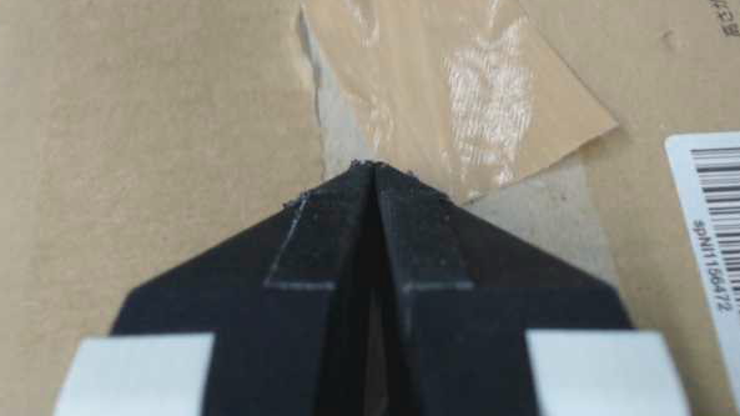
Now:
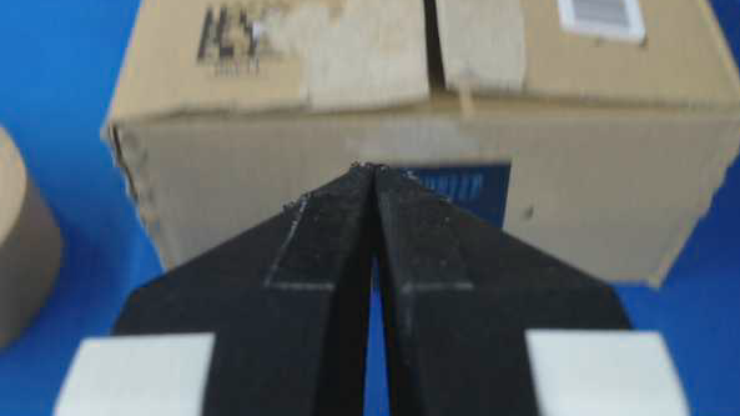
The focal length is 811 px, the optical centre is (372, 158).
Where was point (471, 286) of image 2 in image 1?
on the gripper
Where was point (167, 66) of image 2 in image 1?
out of view
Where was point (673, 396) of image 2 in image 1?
on the gripper
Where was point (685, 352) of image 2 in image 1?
out of view
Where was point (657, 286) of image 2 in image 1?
out of view
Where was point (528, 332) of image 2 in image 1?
on the gripper
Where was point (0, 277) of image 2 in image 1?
out of view
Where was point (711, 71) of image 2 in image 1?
out of view
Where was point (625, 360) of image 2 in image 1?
on the gripper
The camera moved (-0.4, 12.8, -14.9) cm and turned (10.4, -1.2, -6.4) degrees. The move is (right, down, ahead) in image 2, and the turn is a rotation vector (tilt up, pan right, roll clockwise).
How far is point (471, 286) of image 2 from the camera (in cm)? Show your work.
In image 1: it moves with the camera, so can't triangulate
Estimated depth ≈ 9.8 cm
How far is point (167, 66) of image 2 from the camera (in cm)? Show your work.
In image 1: out of view, so can't triangulate
Estimated depth ≈ 26.8 cm
